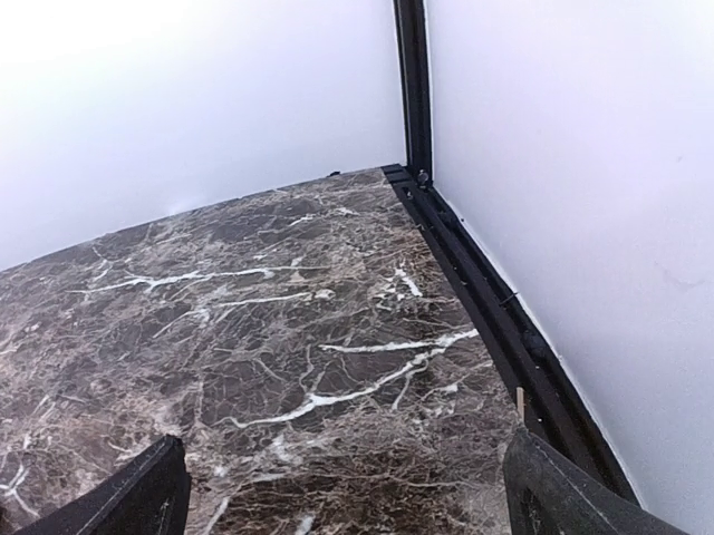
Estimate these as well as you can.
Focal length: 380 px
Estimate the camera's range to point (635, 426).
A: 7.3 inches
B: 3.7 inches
A
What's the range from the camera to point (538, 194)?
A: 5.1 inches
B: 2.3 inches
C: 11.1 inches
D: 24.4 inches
C
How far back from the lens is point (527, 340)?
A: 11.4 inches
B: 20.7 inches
A
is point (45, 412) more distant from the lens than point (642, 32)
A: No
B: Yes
B
